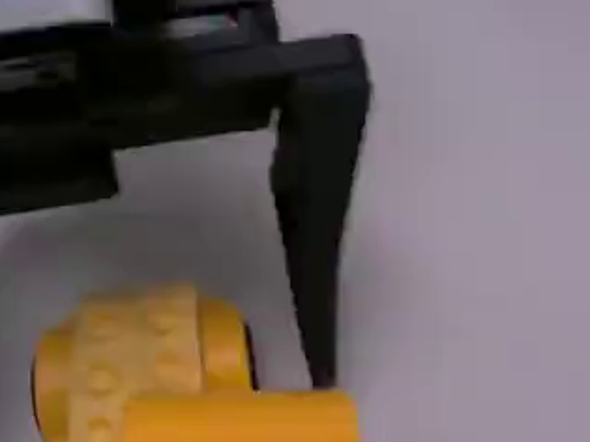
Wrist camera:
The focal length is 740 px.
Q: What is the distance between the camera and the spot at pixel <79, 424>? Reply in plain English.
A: Estimated at 0.161 m.
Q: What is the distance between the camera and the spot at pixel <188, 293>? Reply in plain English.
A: Estimated at 0.190 m.
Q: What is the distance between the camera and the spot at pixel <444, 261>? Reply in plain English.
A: Estimated at 0.253 m.
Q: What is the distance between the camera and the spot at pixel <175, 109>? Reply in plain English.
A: Estimated at 0.187 m.
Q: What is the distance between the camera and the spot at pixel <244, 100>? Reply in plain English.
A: Estimated at 0.191 m.
